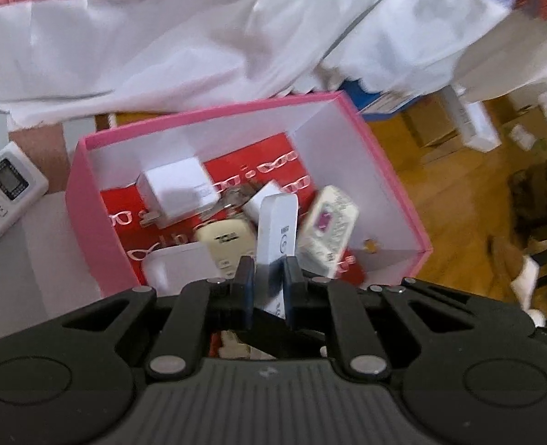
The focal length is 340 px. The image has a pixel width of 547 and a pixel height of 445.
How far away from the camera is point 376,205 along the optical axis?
0.385 metres

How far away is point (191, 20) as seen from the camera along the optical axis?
0.915ft

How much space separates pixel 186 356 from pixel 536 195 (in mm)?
1389

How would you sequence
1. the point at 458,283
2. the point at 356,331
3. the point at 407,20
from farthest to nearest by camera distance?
1. the point at 458,283
2. the point at 407,20
3. the point at 356,331

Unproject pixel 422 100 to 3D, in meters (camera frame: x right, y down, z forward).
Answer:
(0.326, -0.257, 0.670)

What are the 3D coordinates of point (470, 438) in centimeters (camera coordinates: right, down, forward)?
(3.3, 3.8, 4.3)

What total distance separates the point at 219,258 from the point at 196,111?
123mm

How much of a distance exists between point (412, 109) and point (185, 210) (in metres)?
0.612

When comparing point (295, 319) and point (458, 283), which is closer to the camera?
point (295, 319)

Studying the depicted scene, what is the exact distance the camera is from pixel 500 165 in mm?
1129

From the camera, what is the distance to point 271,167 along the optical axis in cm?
37.6

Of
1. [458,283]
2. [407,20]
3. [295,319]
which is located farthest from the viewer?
[458,283]

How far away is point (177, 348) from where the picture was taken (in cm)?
7.1

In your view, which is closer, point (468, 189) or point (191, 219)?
point (191, 219)

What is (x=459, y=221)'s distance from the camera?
28.81 inches

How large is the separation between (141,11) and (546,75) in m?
0.536

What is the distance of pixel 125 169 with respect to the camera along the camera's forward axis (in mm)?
246

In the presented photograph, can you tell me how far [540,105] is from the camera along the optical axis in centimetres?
117.8

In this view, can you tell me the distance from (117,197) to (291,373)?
0.828 ft

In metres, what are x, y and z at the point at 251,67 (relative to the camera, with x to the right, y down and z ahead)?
(-0.024, -0.175, 0.364)

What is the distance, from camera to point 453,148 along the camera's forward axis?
83.2 cm

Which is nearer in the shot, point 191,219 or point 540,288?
point 191,219

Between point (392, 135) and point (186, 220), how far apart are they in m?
0.519
